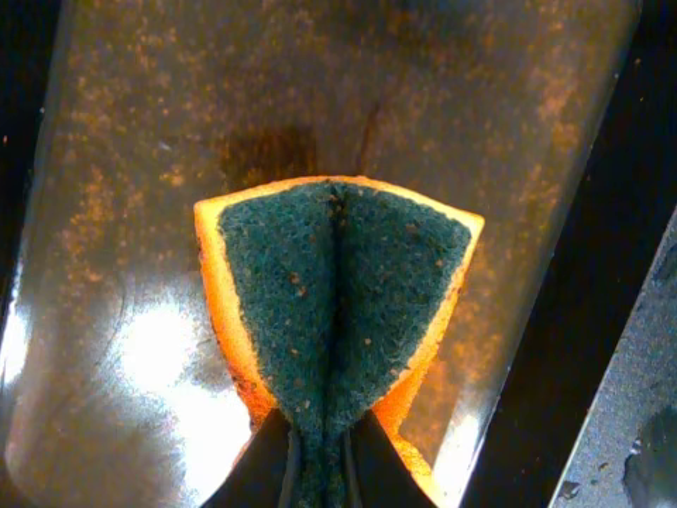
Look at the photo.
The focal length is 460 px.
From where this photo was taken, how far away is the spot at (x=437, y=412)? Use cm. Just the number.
17.4
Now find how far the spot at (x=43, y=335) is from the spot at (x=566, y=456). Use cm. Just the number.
17.1
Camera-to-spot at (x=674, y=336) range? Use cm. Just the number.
18.4
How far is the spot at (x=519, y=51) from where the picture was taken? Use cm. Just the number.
15.2
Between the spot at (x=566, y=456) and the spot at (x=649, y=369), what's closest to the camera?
spot at (x=566, y=456)
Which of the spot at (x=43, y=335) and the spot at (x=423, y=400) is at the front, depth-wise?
spot at (x=43, y=335)
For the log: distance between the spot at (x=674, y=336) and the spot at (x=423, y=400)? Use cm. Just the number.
10.4
